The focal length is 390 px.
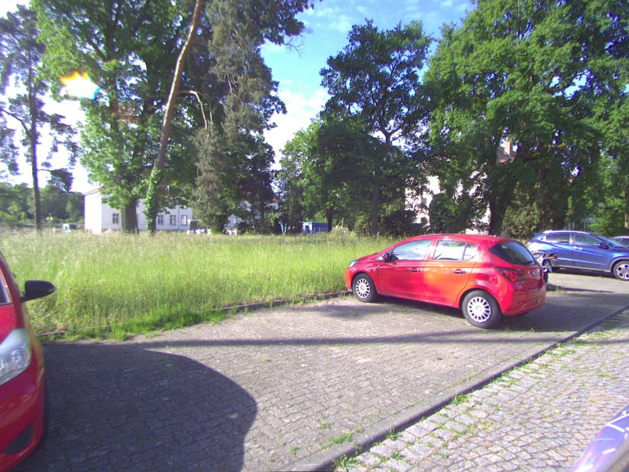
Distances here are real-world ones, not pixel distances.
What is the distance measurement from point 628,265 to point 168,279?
1450 cm

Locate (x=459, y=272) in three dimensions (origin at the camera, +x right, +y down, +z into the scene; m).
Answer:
(2.49, 0.60, 6.75)

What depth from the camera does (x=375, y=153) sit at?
2724cm

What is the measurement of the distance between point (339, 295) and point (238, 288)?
7.45 ft

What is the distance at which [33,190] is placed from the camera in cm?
3568

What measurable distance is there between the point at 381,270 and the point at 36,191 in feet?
129

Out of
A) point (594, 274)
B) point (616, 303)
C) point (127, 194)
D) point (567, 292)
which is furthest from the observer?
point (127, 194)

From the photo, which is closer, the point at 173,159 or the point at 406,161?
the point at 173,159

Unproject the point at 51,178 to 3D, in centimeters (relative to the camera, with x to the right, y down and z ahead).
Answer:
(-2488, -520, 3631)

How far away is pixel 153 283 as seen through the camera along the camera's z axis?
6.89 m

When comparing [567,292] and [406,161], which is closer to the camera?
[567,292]

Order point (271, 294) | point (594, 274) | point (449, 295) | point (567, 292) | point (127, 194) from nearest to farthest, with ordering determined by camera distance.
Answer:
point (449, 295), point (271, 294), point (567, 292), point (594, 274), point (127, 194)

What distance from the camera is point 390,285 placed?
7798 mm

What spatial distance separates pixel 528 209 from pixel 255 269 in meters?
50.7

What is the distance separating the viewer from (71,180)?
37436 millimetres

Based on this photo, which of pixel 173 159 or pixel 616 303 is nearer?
pixel 616 303

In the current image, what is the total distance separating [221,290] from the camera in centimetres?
738

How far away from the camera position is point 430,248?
728 centimetres

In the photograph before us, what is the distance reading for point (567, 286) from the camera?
36.5ft

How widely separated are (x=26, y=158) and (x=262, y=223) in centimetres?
2615

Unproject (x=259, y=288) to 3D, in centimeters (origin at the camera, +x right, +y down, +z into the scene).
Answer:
(-114, 105, 801)

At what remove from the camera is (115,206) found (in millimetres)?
26906

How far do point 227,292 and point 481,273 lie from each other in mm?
4583
